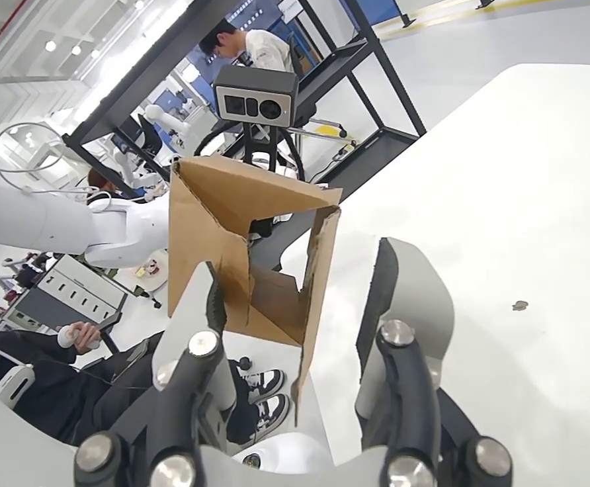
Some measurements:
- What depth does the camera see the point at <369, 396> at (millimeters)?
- It's about 82 millimeters away.
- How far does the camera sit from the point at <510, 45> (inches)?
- 71.0 inches, roughly.
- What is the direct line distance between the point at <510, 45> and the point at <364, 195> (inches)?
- That's roughly 78.0 inches.
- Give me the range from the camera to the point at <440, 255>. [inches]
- Approximately 15.8 inches.
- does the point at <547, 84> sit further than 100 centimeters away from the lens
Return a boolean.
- false
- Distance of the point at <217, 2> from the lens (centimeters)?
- I'd say 81.7 centimeters.
